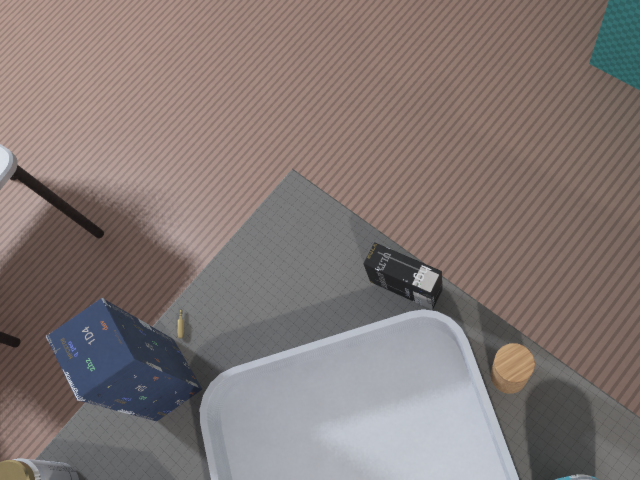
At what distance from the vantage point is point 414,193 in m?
1.859

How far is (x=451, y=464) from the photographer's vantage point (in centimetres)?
75.7

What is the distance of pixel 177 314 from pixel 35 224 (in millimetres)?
1349

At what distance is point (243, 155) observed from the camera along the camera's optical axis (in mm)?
2000

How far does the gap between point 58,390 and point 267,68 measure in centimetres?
111.1

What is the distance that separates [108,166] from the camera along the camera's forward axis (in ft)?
6.800

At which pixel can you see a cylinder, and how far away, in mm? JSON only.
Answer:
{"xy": [512, 368], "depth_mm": 704}

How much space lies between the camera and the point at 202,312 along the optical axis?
87.8 cm

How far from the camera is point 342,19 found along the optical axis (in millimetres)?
2109

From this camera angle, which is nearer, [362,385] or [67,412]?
[362,385]

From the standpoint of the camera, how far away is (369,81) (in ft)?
6.600

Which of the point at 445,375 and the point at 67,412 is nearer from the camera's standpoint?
the point at 445,375

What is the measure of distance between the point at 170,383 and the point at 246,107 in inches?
55.53

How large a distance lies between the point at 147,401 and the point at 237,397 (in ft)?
0.367

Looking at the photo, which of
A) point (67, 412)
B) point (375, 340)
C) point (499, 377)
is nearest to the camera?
point (499, 377)

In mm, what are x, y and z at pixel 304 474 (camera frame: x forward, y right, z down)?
(781, -18, 269)

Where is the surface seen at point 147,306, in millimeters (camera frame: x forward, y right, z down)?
(1884, -477, 184)

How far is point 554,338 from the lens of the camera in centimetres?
165.8
